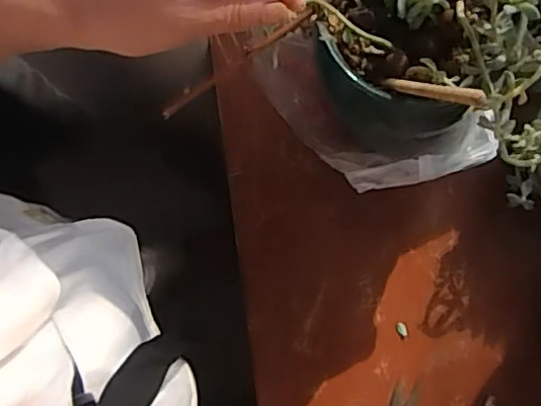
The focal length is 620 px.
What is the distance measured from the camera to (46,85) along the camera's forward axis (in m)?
0.748

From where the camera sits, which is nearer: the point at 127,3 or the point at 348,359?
the point at 127,3

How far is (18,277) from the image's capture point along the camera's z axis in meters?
0.318

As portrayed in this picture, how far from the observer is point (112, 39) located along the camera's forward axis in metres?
0.341

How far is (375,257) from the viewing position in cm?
60.2

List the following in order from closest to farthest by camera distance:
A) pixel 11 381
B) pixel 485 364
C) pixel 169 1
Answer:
pixel 11 381 < pixel 169 1 < pixel 485 364

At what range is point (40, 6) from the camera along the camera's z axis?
12.99 inches

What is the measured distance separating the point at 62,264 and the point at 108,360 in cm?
6.8

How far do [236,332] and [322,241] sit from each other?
0.624 m

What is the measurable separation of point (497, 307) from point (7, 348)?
455mm

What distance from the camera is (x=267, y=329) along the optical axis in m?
0.603

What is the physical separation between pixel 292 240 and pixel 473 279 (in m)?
0.177

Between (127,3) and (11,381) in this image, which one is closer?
(11,381)

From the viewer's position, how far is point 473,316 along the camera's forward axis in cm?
57.9

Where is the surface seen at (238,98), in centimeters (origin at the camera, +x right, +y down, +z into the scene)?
(-3.0, -10.4, 61.7)

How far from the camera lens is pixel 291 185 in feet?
2.013

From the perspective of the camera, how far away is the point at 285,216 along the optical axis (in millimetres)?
613

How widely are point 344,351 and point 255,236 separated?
0.444ft

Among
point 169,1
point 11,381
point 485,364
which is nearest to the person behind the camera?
point 11,381

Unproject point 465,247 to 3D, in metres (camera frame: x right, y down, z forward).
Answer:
(0.189, 0.042, 0.595)

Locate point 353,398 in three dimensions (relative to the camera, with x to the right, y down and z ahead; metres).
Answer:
(0.076, 0.172, 0.578)

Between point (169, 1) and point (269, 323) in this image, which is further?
point (269, 323)

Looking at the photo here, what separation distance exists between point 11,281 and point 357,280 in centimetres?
35.3
